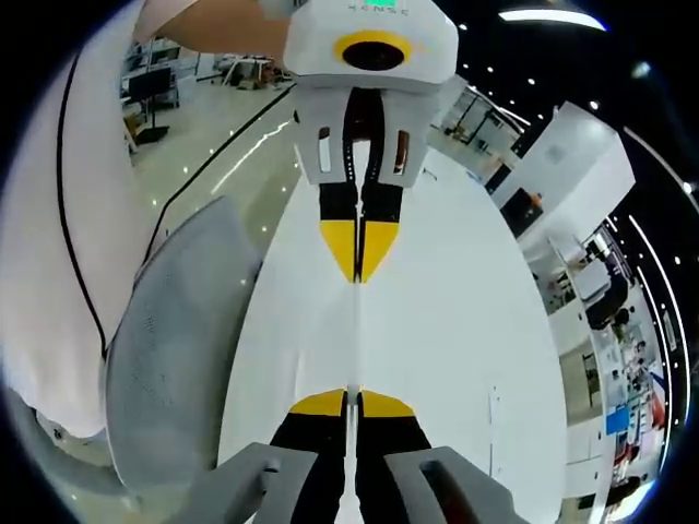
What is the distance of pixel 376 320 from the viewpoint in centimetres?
45.7

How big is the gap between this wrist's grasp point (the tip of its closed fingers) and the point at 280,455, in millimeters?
84

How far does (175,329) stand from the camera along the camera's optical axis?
9.75 inches

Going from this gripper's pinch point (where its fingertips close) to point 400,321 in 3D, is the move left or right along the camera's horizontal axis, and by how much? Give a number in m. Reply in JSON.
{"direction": "right", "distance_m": 0.093}

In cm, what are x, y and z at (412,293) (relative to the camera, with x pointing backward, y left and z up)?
(-53.4, -14.5, -3.0)

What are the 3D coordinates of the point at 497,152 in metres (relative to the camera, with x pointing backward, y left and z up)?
(-4.308, -3.717, 3.255)

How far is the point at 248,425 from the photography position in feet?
0.887

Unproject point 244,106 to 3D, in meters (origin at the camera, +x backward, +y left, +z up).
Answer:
(-3.036, 1.988, 3.245)

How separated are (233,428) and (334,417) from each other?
0.300 metres

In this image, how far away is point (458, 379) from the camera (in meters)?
0.446

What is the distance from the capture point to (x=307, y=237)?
51.1cm

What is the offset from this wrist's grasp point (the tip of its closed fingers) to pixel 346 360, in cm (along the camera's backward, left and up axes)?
(-26.1, 1.9, -8.6)

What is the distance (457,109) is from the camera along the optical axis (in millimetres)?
4243

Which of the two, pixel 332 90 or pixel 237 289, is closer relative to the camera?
pixel 332 90

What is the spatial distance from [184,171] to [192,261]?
93.34 inches

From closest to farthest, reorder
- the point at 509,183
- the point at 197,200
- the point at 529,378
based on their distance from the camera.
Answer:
the point at 529,378 → the point at 197,200 → the point at 509,183

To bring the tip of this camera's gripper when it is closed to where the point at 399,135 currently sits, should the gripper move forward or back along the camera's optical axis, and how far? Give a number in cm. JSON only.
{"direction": "back", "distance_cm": 2.7}

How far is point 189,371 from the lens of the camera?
0.834ft

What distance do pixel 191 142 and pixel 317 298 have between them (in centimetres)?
311.8

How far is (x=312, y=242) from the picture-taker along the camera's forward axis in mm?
508

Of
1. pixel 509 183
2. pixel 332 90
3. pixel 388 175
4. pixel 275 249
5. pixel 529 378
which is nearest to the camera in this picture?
pixel 332 90

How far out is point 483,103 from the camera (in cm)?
375.6

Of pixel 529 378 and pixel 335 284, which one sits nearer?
pixel 335 284

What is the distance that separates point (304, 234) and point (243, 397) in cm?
36.7

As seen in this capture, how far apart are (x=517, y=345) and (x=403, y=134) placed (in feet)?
2.521

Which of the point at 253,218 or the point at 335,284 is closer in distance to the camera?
the point at 335,284

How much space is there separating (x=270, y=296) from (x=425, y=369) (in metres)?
0.339
